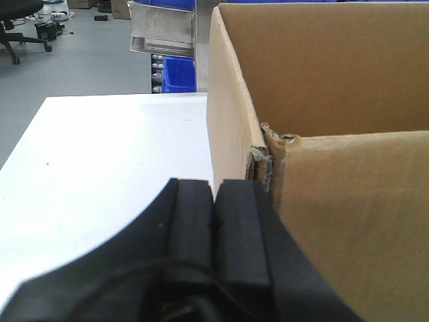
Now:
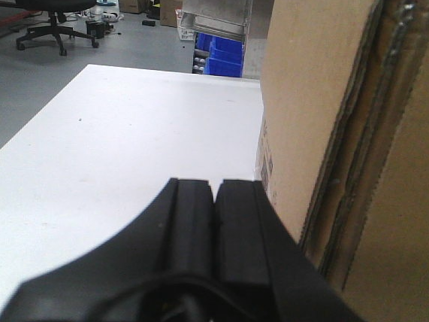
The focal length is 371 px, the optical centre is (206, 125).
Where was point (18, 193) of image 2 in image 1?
[1, 252]
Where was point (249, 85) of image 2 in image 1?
[203, 100]
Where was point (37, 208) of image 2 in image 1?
[22, 264]
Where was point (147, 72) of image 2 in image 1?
[106, 98]
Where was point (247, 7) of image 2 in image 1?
[193, 26]
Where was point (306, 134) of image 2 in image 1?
hidden
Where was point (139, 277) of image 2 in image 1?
on the gripper
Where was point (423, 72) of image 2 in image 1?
hidden
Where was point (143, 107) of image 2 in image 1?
[107, 139]
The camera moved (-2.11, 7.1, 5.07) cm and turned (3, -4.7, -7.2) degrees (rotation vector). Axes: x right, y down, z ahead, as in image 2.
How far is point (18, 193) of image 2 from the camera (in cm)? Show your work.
In image 1: (1, 252)
Lens distortion: small
Without the rotation = (1, 252) rotated by (-3, 4.7, 7.2) degrees = (21, 244)
Disparity in y = 244 − 193 = 51 px
Pixels from centre = 244 − 125 = 119 px
Depth = (focal length × move down − pixels from centre × move ahead) ÷ disparity = (371 × 7.1 − 119 × 5.07) ÷ 51 = (2634.1 − 603.33) ÷ 51 = 2030.77 ÷ 51 = 39.8 cm
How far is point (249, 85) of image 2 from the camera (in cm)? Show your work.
In image 1: (203, 100)
Lens distortion: small
Without the rotation = (203, 100) rotated by (-3, 4.7, 7.2) degrees = (235, 121)
Disparity in y = 121 − 85 = 36 px
Pixels from centre = 121 − 125 = -4 px
Depth = (focal length × move down − pixels from centre × move ahead) ÷ disparity = (371 × 7.1 − (-4) × 5.07) ÷ 36 = (2634.1 − (-20.28)) ÷ 36 = 2654.38 ÷ 36 = 73.7 cm
